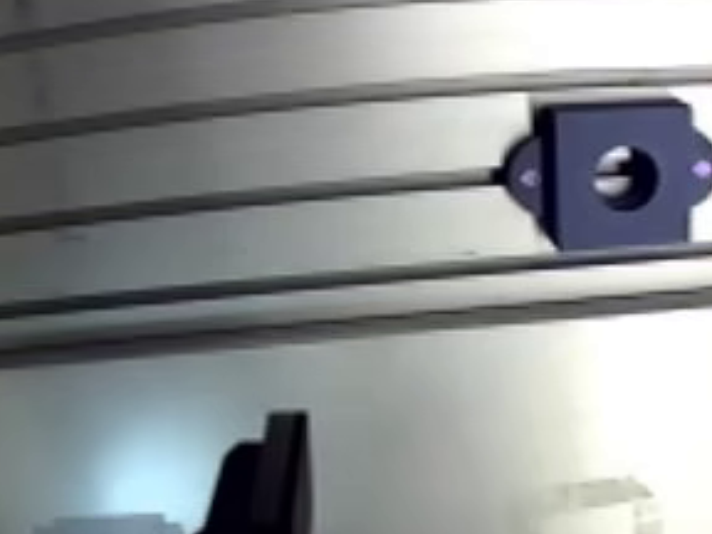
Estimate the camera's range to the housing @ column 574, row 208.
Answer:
48.2 cm
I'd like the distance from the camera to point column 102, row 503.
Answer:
54.7 cm
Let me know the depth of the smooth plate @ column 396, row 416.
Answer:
53.4 cm
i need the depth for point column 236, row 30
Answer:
47.6 cm
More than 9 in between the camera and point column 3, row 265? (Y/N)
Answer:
Y
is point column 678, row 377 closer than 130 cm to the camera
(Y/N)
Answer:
Y
